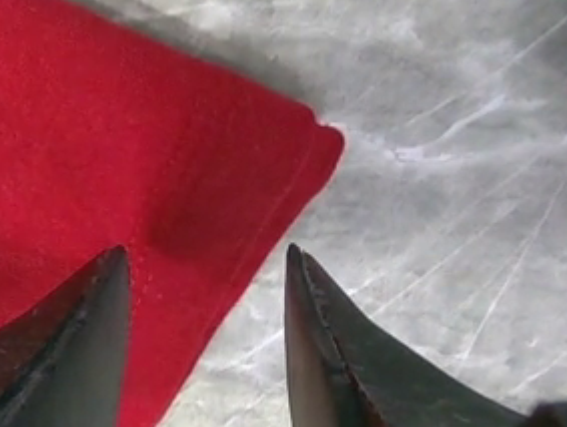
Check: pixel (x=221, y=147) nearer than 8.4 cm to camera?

No.

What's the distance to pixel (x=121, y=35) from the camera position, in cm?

Approximately 13.9 cm.

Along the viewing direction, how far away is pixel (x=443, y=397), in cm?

Approximately 8.2 cm.

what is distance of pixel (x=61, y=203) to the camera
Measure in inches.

Approximately 6.2 in.

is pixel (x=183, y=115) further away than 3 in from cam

Yes.

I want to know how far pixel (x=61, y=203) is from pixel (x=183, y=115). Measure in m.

Approximately 0.032 m.

